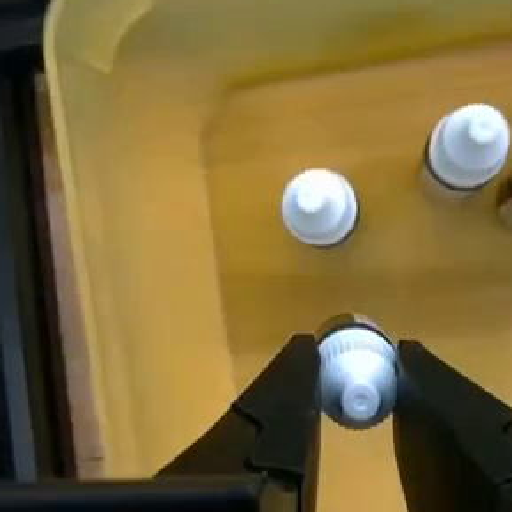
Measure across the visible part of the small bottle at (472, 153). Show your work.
True size ≈ 1.8 cm
Edges: (427, 143), (503, 160)
Apparent size = √((503 - 427)² + (160 - 143)²) = 78 px
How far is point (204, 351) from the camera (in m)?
0.163
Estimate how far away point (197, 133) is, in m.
0.171
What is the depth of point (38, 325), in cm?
16.4
